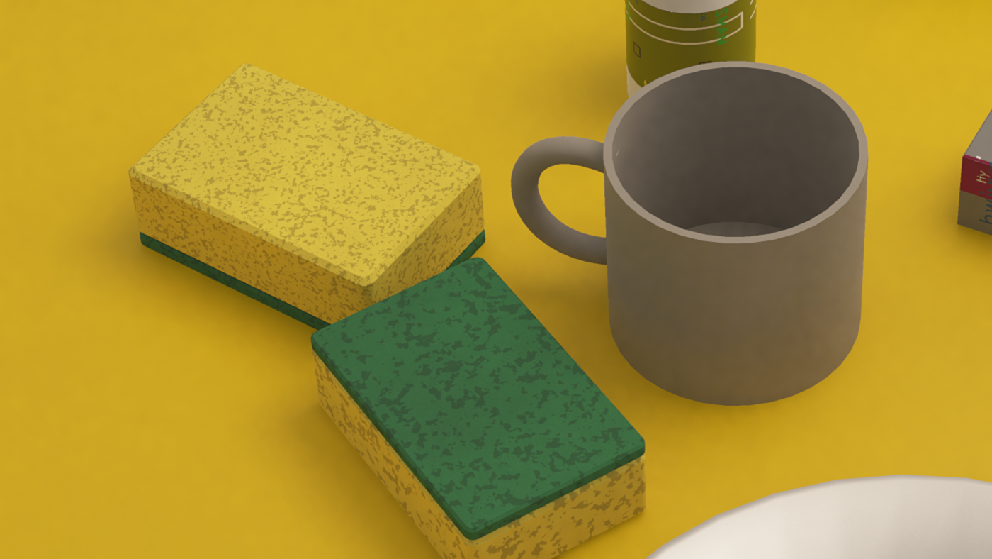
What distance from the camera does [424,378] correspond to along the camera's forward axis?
43.28 inches

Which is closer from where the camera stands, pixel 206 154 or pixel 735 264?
pixel 735 264

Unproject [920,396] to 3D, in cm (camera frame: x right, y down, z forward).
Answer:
(14.9, 4.1, 113.0)

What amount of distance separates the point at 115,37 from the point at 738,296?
12.58 inches

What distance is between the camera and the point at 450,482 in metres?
1.07

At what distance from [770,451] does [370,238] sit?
0.16 metres

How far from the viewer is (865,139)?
1106 mm

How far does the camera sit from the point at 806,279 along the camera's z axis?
43.08 inches

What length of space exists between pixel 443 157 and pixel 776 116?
0.12 m

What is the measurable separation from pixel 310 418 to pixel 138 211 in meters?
0.11

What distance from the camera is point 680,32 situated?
1195mm

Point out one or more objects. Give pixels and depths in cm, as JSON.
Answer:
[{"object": "sponge", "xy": [304, 200], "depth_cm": 115.9}]

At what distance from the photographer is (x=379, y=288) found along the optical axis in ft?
3.73

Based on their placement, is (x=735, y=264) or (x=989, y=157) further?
(x=989, y=157)

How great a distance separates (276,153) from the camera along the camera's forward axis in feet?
3.86

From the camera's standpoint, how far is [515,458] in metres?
1.07

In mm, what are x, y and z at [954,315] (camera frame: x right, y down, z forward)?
(164, 13, 1157)
